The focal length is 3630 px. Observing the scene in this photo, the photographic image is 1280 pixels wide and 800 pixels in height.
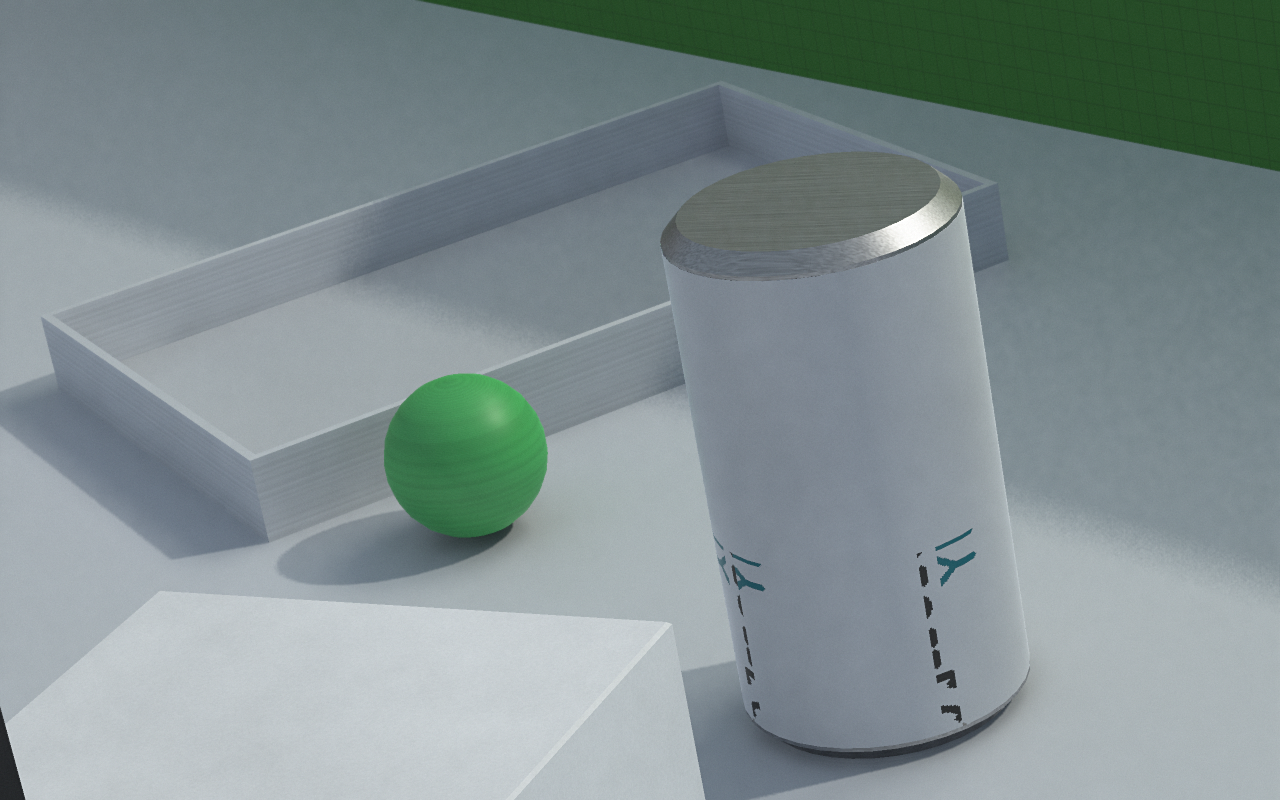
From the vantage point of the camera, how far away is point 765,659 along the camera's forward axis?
0.81m

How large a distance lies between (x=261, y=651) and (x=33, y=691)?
0.631ft

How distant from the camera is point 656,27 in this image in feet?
4.83

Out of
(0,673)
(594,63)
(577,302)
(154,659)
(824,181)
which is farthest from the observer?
(594,63)

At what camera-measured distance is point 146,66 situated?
1411 millimetres

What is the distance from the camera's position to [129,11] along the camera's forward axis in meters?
1.49

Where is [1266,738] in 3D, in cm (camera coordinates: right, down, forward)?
(13.5, 7.3, 78.4)

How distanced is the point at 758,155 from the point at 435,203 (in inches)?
4.30

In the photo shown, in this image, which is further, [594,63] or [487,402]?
[594,63]

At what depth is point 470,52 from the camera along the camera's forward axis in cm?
135.4

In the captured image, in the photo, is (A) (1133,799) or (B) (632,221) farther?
(B) (632,221)

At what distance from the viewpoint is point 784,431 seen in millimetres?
773

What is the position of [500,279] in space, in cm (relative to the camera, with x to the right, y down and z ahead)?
(-4.3, -3.7, 111.7)

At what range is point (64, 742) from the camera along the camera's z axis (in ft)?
2.34

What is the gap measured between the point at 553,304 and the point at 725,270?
1.079 ft

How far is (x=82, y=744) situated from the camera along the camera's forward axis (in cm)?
71.2

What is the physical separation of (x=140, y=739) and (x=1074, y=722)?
0.22 meters
